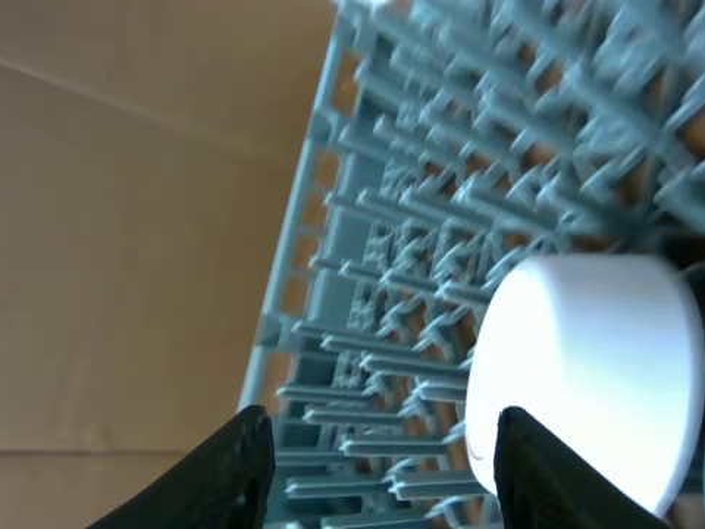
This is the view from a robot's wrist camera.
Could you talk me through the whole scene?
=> A pale blue-grey plastic rack with rows of prongs and an open lattice fills much of the view, tilted at an angle. A smooth white rounded object rests against it at the right, and two dark gripper fingers reach in from the bottom edge. A plain brown surface with a faint seam takes up the left side.
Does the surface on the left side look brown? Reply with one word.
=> Yes
What depth would a depth sensor at the camera report for the rack at (492,175)? Reply in plain English.
=> 0.345 meters.
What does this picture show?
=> It shows a gripper's dark fingertips close to a smooth white object on a pronged blue-grey rack, with a plain brown surface beside it.
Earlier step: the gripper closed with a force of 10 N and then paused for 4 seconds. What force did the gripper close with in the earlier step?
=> The gripper closed with a force of 10 N.
